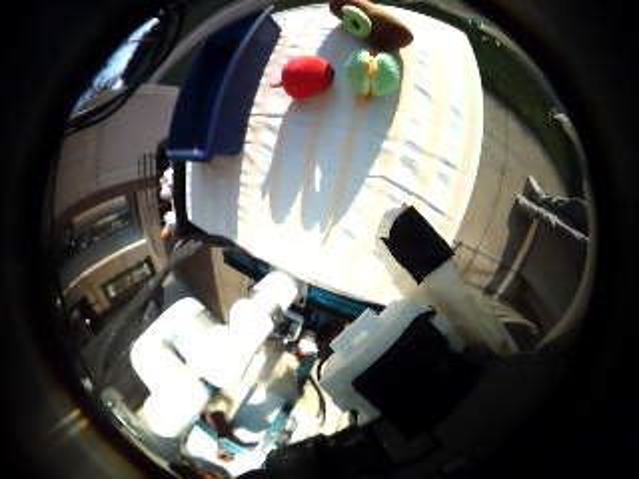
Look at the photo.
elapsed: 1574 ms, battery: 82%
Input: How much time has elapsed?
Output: 1574 ms have elapsed.
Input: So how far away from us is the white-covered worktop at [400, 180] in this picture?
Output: approximately 21.4 cm
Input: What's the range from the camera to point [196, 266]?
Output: approximately 219.4 cm
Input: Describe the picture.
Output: A fisheye view shows a sunlit white table with a red object, a green object, a brown object and a dark blue bin on it, with white robotic equipment in the foreground.
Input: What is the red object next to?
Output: The red object is next to the green object, on the white table.
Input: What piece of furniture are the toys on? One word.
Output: Table
